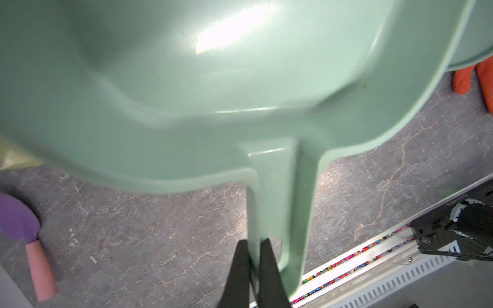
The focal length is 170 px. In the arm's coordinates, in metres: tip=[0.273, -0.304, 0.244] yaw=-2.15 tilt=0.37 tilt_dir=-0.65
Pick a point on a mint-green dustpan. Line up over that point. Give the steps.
Mint-green dustpan: at (158, 96)
Where the gripper would land: (243, 168)
Gap right in the image ≈ -0.032 m
Gap up in the image ≈ 0.071 m
Image right, in the arm's axes = (cos(yaw), sin(yaw)) = (cos(-2.15), sin(-2.15)) = (-0.547, -0.837)
Image up, in the arm's axes = (-sin(yaw), cos(yaw)) = (0.837, -0.547)
Move = gap right · image right + gap up · image up = -0.032 · (-0.547, -0.837) + 0.071 · (0.837, -0.547) = (0.077, -0.012) m
New position = tip + move = (0.273, -0.304) + (0.077, -0.012) = (0.350, -0.316) m
Length of the move = √(0.077² + (-0.012)²) = 0.078 m
Lined up before the move (within 0.02 m)? 0.078 ≥ 0.02, so no
